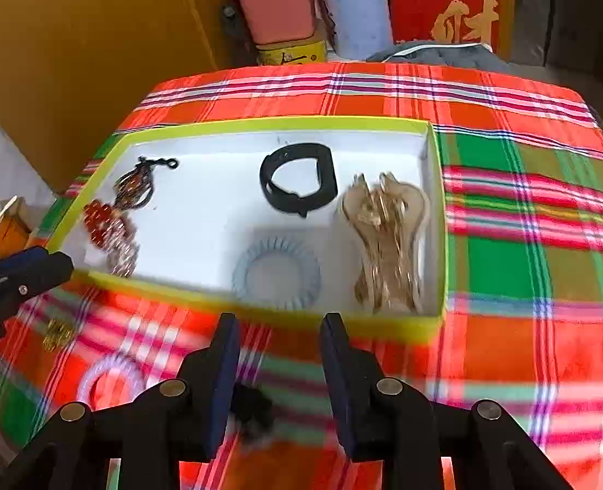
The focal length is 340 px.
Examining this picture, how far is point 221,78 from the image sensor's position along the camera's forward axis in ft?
1.25

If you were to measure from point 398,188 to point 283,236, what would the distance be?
0.08 meters

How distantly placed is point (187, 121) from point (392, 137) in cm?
22.6

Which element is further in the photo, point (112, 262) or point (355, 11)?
point (355, 11)

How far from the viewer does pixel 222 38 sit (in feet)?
2.29

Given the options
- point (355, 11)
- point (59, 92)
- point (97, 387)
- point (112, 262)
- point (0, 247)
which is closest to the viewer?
point (97, 387)

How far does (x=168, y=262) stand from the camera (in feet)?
0.73

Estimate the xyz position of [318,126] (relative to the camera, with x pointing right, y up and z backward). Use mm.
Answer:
(14, 90, -246)

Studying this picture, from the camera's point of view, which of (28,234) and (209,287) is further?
(28,234)

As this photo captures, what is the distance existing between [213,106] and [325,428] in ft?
1.09

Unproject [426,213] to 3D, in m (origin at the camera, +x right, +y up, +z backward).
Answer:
(0.061, 0.015, -0.155)

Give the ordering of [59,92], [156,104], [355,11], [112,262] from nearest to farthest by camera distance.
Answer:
[112,262], [156,104], [59,92], [355,11]

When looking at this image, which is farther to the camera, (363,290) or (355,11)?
(355,11)

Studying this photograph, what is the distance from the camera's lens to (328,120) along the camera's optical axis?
0.24 m

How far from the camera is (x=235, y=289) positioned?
0.20m

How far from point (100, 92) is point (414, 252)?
0.89m

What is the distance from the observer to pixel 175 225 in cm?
24.3

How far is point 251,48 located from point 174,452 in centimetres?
99.7

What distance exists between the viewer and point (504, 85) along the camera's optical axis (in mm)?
289

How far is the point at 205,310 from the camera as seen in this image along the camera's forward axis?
190mm

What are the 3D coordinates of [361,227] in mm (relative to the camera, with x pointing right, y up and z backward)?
(29, 8, -159)

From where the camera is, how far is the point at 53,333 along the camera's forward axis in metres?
0.20

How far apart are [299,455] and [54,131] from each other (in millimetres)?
1094
